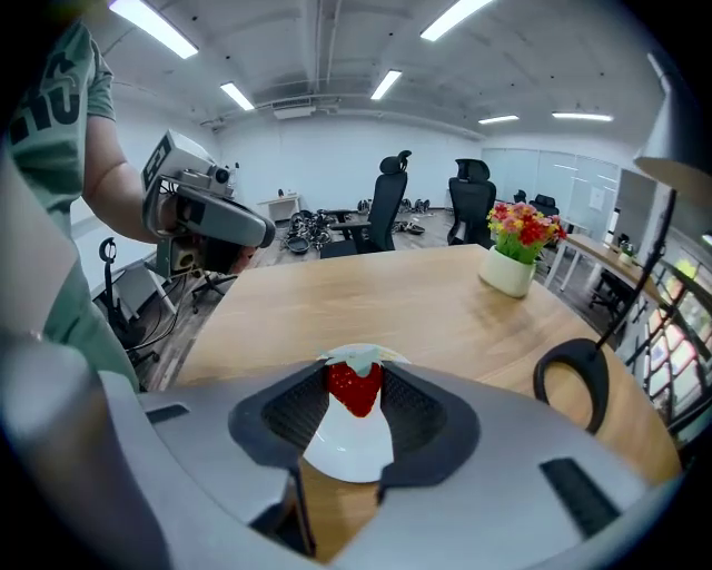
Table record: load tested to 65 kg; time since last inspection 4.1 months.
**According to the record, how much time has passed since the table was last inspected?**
According to the record, 4.1 months have passed since the table was last inspected.

**distance the flower pot at [510, 274] and the strawberry at [355, 390]
Report lengths in cm.**
38.1 centimetres.

**How far is the strawberry at [355, 390] from me, looking through this camera? Report lengths in cm.**
8.9 centimetres.

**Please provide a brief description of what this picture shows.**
A gripper holds a red strawberry-shaped object above a white dish on a table in an office-like room, while a person at the left holds a similar handheld device.

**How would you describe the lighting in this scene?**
Bright, from overhead ceiling lights

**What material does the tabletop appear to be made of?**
The tabletop appears to be made of light-coloured wood or a wood-effect laminate.

